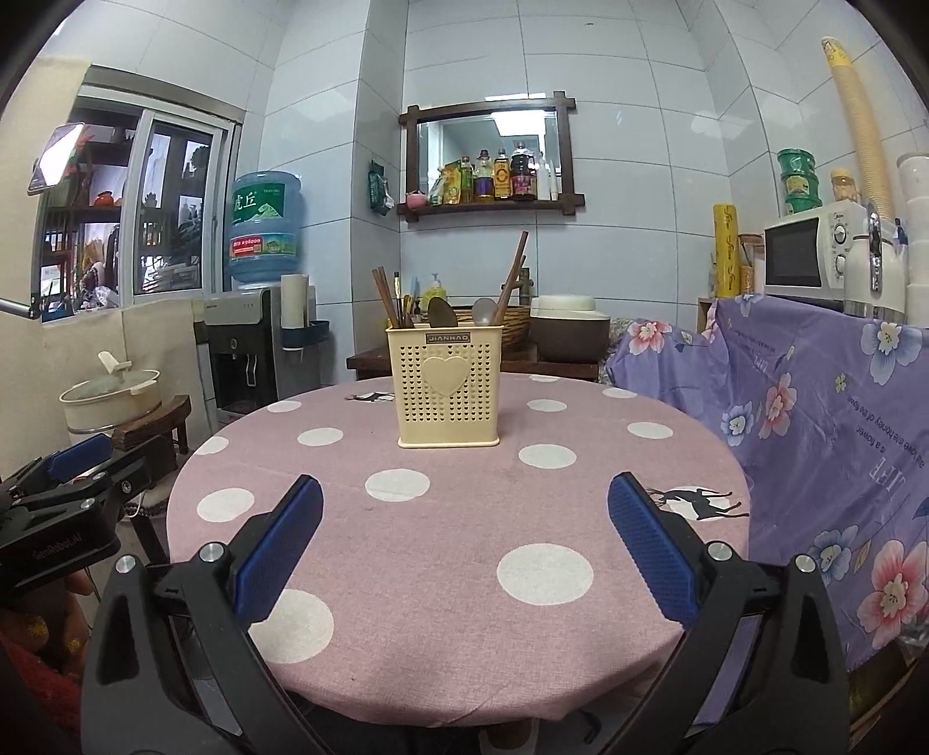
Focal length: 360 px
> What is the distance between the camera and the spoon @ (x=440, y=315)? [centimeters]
Estimated at 44.5 cm.
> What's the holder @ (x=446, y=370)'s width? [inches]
5.1 in wide.
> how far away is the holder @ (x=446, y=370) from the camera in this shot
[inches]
Close to 17.0 in.
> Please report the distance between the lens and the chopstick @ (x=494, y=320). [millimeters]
The camera is 464 mm from the chopstick @ (x=494, y=320).
